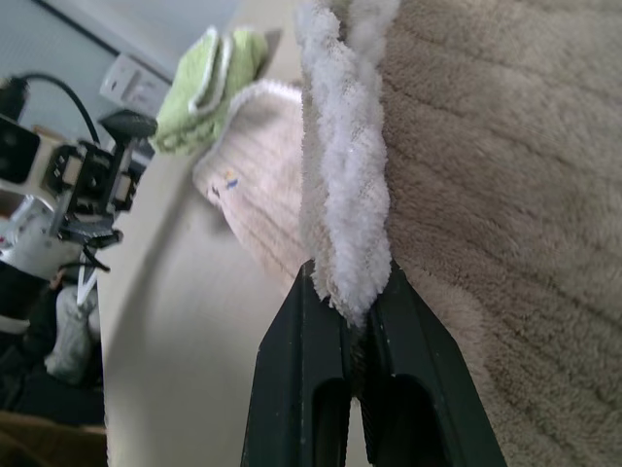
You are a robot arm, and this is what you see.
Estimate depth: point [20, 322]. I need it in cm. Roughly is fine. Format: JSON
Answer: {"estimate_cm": 36}
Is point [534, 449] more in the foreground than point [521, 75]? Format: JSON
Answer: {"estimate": true}
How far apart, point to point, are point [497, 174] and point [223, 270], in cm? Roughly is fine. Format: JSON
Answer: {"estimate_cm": 21}
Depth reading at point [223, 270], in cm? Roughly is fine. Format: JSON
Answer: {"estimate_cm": 27}
